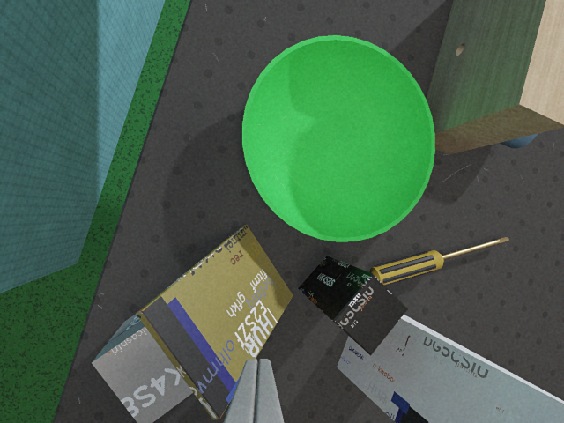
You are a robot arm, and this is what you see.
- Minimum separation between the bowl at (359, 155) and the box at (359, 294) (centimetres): 1.4 cm
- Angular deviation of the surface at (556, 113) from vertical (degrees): 90°
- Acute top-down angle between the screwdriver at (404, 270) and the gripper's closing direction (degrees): 12°
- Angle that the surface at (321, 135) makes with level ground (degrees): 0°
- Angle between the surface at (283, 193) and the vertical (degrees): 50°
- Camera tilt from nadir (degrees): 12°
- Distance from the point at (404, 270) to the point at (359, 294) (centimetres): 8.8 cm
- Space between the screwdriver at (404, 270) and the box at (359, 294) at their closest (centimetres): 1.3 cm
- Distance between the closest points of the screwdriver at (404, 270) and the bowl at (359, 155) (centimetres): 3.5 cm
